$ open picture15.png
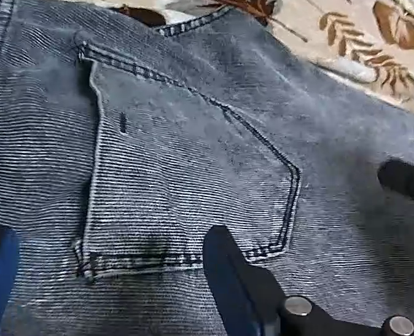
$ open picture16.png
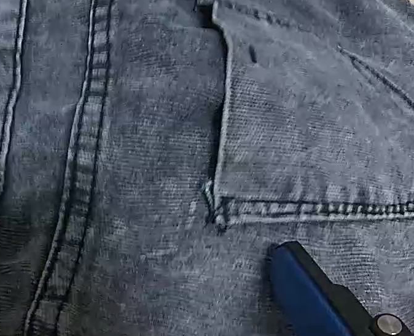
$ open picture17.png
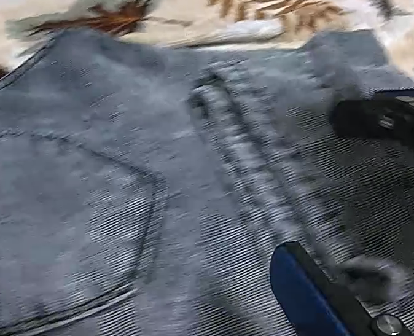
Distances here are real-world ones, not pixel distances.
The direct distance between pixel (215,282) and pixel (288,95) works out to 120 millimetres.
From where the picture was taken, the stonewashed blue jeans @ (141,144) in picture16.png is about 127 millimetres away.
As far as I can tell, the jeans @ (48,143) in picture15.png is 138 millimetres from the camera.
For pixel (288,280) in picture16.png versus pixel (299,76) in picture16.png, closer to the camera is pixel (288,280) in picture16.png.
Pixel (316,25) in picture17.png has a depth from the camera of 320 millimetres.
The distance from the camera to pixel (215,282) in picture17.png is 148 millimetres.
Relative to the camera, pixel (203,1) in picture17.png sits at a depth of 349 millimetres.
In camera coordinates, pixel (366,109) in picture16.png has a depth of 172 millimetres.
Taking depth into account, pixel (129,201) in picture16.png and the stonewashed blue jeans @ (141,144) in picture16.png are 20 millimetres apart.
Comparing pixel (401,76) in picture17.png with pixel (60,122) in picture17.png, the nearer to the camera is pixel (60,122) in picture17.png.
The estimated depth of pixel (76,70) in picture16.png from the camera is 140 millimetres.
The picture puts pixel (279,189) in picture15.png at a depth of 216 millimetres.
